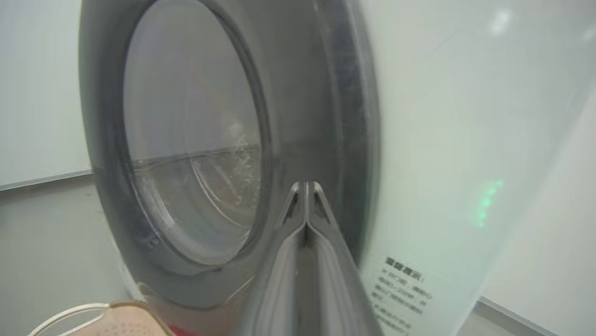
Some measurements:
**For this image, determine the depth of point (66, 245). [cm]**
63.6

